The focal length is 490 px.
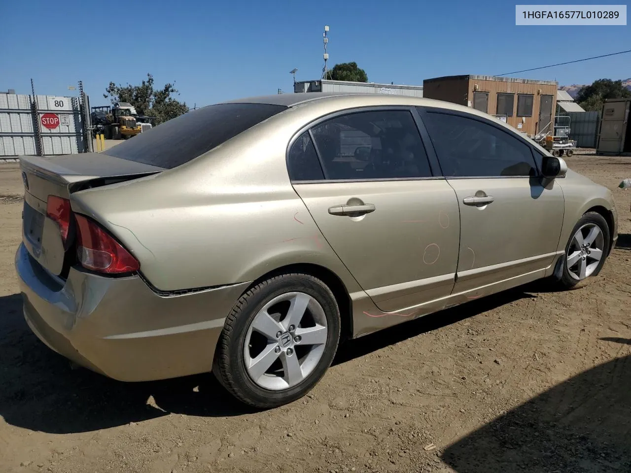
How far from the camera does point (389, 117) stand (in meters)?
3.11

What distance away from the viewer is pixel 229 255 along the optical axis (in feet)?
7.43

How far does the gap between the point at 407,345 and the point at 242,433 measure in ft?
4.69

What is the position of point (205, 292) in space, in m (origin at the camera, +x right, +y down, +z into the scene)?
(-0.50, 0.26, 2.23)

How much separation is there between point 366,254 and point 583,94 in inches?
2856

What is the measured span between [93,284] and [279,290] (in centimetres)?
85

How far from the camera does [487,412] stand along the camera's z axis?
2.62 m

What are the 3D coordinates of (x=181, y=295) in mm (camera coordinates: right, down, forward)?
(-595, 264, 2184)

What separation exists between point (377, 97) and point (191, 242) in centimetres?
162

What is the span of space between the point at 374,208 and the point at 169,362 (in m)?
1.35

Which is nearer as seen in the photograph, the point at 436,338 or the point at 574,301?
the point at 436,338

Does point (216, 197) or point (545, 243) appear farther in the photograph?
point (545, 243)

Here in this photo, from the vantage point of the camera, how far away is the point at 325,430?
2.47 metres

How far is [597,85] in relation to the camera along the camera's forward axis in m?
61.8

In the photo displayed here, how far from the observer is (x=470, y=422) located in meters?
2.54

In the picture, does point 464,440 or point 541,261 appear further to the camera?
point 541,261

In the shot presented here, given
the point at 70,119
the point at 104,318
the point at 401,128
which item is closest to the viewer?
the point at 104,318

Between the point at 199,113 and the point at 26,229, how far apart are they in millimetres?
1276

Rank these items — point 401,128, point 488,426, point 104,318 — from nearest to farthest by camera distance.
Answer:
point 104,318 < point 488,426 < point 401,128

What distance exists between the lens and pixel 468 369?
121 inches

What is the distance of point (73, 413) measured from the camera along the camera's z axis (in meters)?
2.57

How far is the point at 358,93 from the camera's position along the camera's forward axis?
3242mm

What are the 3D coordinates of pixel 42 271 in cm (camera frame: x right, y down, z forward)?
(-140, 18, 253)
